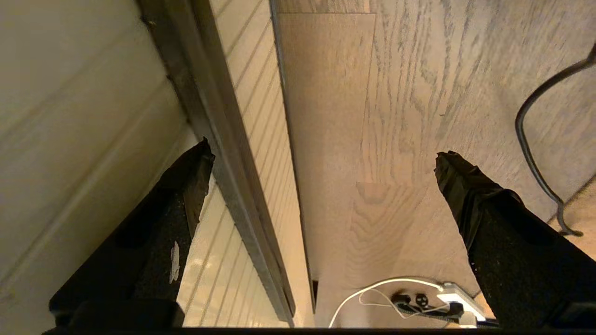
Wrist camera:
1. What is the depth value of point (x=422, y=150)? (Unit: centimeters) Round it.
48 centimeters
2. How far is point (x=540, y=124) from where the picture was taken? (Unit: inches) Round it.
16 inches
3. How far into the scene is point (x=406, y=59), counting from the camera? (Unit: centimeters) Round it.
37 centimeters
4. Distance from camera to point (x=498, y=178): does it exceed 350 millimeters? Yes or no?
yes
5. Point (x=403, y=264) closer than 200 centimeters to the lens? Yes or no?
yes
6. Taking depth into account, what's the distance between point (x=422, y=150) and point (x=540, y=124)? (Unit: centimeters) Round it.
15 centimeters
